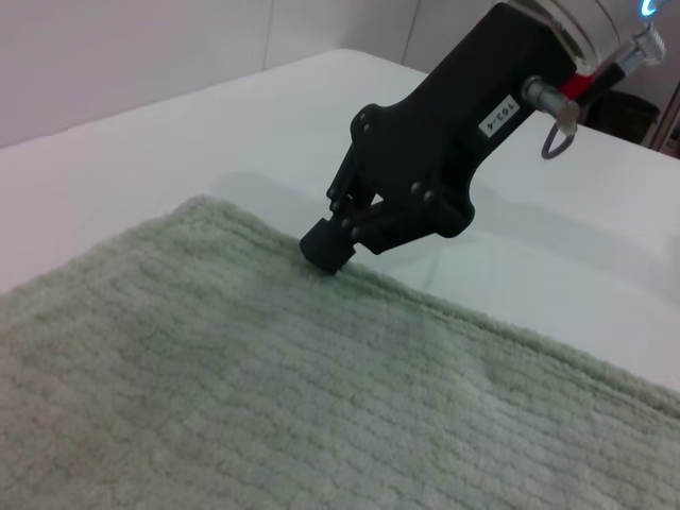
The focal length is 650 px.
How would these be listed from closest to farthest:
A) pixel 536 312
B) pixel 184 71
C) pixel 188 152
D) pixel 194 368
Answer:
pixel 194 368 → pixel 536 312 → pixel 188 152 → pixel 184 71

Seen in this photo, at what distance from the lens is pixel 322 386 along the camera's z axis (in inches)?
10.05

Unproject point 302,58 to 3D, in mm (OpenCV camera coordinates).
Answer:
(-31, -203, 661)

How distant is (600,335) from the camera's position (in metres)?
0.338

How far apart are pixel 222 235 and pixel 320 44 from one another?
1.358 ft

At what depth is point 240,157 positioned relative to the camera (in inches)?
16.99

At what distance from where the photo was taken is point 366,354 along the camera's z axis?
277 mm

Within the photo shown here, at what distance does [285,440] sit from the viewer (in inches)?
9.01

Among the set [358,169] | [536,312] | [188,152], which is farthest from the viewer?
[188,152]

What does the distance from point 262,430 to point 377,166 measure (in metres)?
0.123

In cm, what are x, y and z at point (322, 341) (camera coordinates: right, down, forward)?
(-0.4, 3.6, 27.9)

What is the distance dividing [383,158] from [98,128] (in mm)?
227

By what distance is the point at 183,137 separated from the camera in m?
0.440

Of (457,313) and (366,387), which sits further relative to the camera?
(457,313)

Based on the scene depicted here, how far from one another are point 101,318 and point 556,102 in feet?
0.646

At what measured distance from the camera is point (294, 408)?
0.795 ft

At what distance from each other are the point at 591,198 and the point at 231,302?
332 mm

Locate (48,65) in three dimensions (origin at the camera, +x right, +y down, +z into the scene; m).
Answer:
(-0.164, -0.111, 0.377)

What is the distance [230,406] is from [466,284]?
16.6 cm

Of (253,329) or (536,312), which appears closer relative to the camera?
(253,329)

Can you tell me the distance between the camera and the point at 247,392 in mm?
244

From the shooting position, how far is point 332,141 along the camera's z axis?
1.611 ft
